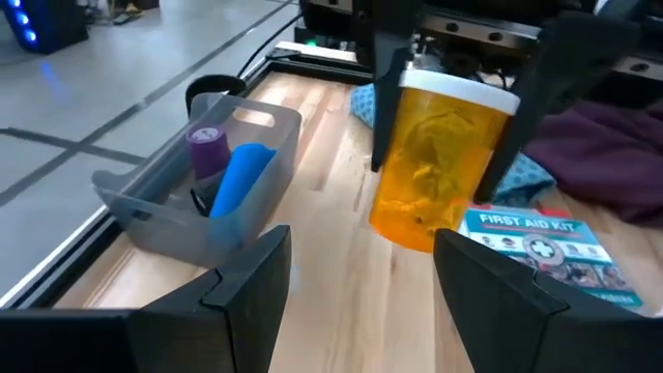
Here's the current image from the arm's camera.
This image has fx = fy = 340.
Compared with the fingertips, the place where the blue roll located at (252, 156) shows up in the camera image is higher.
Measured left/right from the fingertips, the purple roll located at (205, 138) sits 160 mm to the left.
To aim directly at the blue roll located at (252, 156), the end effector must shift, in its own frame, down.
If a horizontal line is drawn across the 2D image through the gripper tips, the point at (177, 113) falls above it.
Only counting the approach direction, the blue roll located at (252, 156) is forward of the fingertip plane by 232 mm.
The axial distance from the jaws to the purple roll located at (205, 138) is 288 mm.
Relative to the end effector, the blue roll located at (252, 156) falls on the left.
